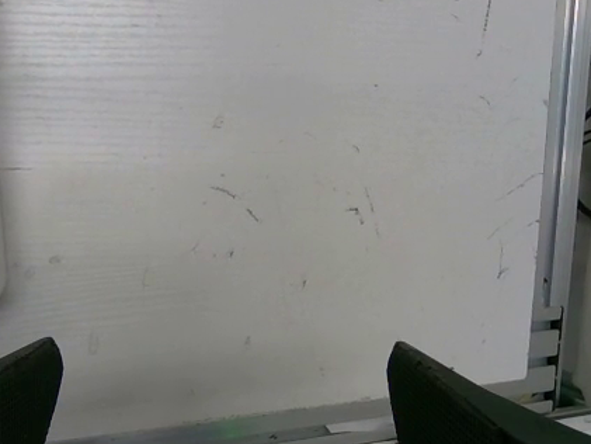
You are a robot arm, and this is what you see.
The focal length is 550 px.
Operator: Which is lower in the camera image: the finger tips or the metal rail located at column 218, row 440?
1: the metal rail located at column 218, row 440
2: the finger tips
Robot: 1
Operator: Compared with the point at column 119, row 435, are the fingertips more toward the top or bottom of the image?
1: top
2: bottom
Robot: 1
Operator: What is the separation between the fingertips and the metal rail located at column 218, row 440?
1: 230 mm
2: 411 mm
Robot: 1
